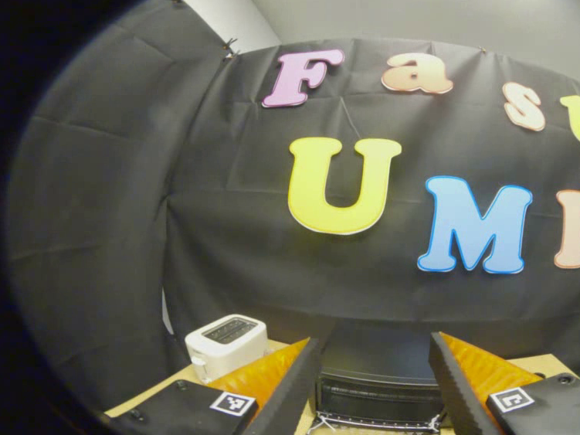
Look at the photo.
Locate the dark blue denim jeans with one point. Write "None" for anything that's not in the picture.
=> None
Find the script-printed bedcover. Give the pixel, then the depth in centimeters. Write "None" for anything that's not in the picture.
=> None
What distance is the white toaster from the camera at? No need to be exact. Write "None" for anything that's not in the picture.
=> 49 cm
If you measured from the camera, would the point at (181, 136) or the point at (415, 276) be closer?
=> the point at (415, 276)
